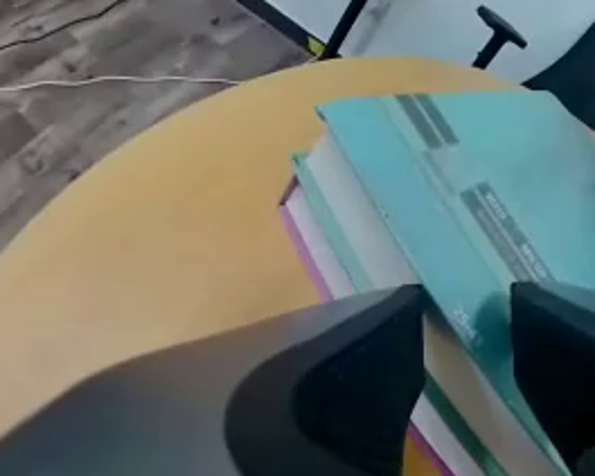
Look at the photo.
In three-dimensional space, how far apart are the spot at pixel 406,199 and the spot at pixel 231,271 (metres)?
Around 0.078 meters.
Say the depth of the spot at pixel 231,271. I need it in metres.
0.154 meters from the camera.
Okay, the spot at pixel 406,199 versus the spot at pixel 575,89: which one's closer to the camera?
The spot at pixel 406,199, it seems.
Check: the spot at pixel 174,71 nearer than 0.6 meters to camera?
Nope
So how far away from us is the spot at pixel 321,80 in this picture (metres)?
The depth is 0.218 meters.
